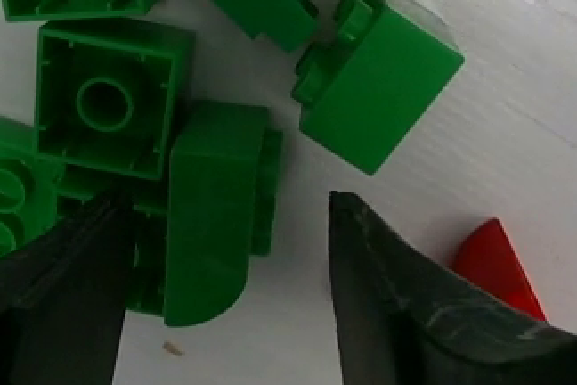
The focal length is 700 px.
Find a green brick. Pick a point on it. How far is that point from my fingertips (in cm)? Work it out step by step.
Where the fingertips would meet: at (228, 207), depth ≈ 14.9 cm
Green brick: at (111, 75), depth ≈ 15.7 cm
Forward = object depth - fingertip depth = 15.7 - 14.9 = 0.8 cm
Right of the fingertips ≈ -2.7 cm
Down from the fingertips ≈ -2.8 cm
Total distance = √(forward² + right² + down²) = √(0.8² + (-2.7)² + (-2.8)²) = 4.0 cm
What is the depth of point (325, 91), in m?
0.146
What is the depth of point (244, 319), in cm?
20.6
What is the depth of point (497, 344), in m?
0.069
